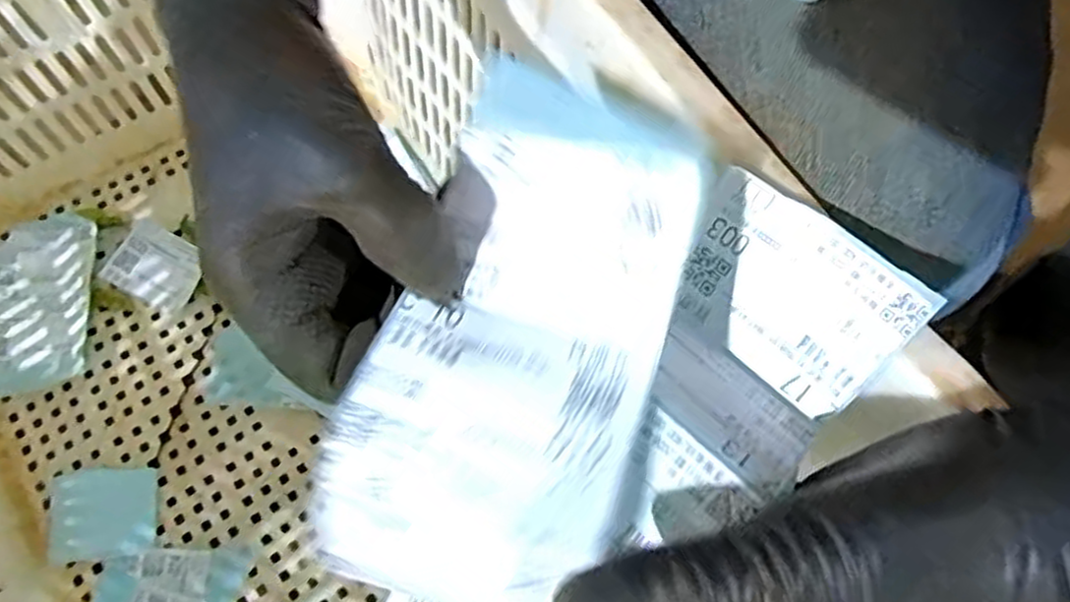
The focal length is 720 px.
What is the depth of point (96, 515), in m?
0.453
